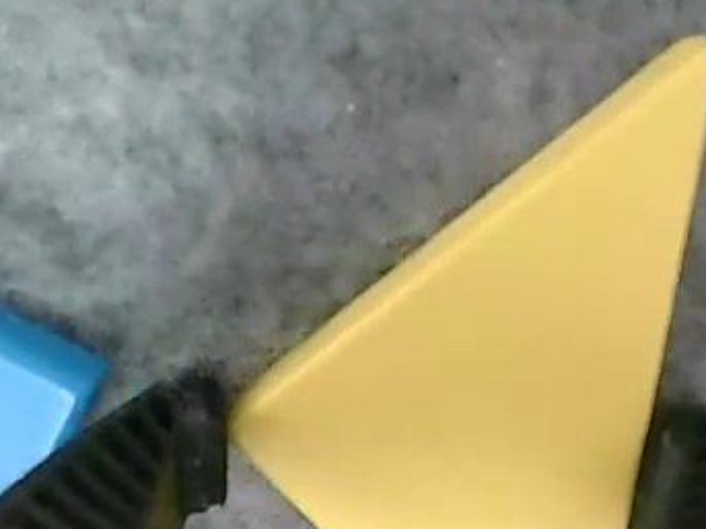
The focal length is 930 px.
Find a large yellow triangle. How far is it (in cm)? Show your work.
Pixel: (455, 429)
Edges: (322, 328), (652, 396)
Size in the image = √((652 − 322)² + (396 − 328)²) = 337 px
Actual size ≈ 3.9 cm
Distance = focal length × actual size ÷ size in the image = 930 × 3.9 ÷ 337 = 10.8 cm
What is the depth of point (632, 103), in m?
0.097
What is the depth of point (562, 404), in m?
0.107
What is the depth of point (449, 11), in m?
0.103
